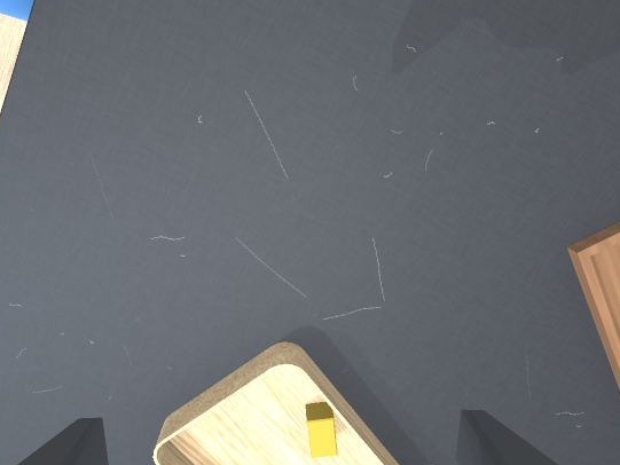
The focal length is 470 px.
Query: the depth at the block @ (321, 430), in cm?
Result: around 35.5 cm
Query: In terms of depth, which comes first from the camera: point (38, 391) or point (279, 25)?
Result: point (279, 25)
Query: does point (138, 101) sit further than 13 cm away from the lens
Return a boolean.
Result: true
